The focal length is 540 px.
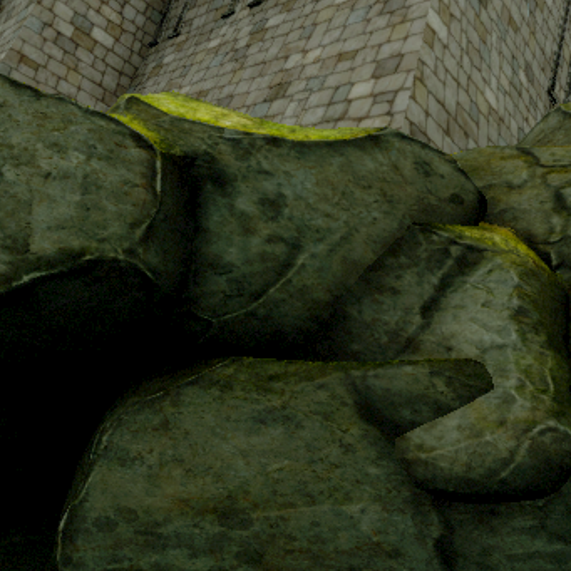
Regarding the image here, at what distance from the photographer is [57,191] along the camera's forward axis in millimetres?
3241

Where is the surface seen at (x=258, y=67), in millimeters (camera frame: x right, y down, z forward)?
(-445, -4086, 10206)

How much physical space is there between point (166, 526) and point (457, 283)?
8.09 feet

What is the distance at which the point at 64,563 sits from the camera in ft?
10.9

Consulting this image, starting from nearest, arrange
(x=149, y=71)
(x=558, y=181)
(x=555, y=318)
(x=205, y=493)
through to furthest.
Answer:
1. (x=205, y=493)
2. (x=555, y=318)
3. (x=558, y=181)
4. (x=149, y=71)

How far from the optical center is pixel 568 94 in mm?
12173

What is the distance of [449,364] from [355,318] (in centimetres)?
81

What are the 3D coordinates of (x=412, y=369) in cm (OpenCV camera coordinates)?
(85, 56, 348)

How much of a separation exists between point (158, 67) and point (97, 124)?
1158 cm

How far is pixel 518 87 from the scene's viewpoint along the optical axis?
32.4 feet

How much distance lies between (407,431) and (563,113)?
4354 mm

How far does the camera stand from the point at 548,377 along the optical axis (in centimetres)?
311

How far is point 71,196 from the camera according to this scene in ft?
10.6

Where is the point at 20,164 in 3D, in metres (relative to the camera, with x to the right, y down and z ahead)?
(-1.42, -0.67, 3.26)

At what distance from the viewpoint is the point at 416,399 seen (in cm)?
344

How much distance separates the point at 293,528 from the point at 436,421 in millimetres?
1071

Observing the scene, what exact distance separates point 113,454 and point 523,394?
8.24 feet

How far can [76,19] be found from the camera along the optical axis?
46.0ft

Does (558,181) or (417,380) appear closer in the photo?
(417,380)

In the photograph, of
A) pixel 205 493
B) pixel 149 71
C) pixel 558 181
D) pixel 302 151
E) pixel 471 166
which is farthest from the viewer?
pixel 149 71

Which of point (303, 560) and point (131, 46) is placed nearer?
point (303, 560)

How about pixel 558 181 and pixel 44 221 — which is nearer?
pixel 44 221

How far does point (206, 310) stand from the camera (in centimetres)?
384
